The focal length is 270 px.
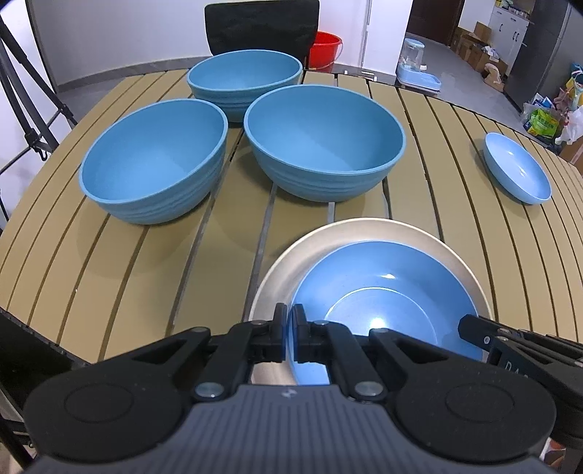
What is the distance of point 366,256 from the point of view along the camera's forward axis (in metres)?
0.194

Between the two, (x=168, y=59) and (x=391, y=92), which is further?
(x=168, y=59)

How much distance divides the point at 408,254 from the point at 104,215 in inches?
12.18

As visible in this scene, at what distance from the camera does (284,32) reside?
681 mm

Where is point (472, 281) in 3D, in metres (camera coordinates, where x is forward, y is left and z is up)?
(0.199, -0.157, -0.033)

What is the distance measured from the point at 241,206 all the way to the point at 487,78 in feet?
10.351

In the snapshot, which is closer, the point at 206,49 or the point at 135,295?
the point at 135,295

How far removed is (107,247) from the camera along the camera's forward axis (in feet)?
0.770

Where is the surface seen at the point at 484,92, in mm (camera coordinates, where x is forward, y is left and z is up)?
(1764, -1782, 1407)

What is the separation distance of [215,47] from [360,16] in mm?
1003

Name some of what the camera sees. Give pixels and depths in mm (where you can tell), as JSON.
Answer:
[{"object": "blue plate", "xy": [387, 295], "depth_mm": 196}, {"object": "slatted tan table", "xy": [145, 277], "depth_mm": 221}, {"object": "bigger cream plate", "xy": [364, 233]}]

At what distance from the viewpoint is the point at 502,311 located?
214mm

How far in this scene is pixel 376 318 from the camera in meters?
0.188

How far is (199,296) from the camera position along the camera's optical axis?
0.215m

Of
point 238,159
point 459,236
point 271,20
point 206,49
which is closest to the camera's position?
point 459,236

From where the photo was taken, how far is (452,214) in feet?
0.902

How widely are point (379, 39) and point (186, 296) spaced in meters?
1.681

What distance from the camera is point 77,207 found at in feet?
0.856
